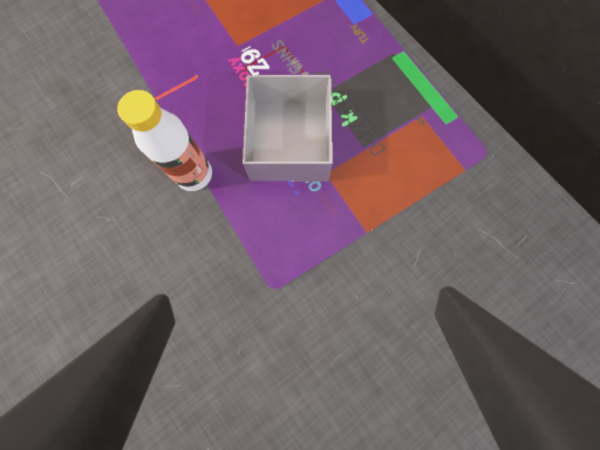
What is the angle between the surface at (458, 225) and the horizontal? 0 degrees
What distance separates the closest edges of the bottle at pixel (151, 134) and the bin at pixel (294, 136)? 4.7 cm
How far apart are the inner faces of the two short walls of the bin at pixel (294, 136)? 10.3 cm
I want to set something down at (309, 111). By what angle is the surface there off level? 0 degrees
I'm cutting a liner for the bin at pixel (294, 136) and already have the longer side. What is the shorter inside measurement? 9.0 cm
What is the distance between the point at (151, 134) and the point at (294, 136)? 17.7 cm
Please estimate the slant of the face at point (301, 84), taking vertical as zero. 0 degrees
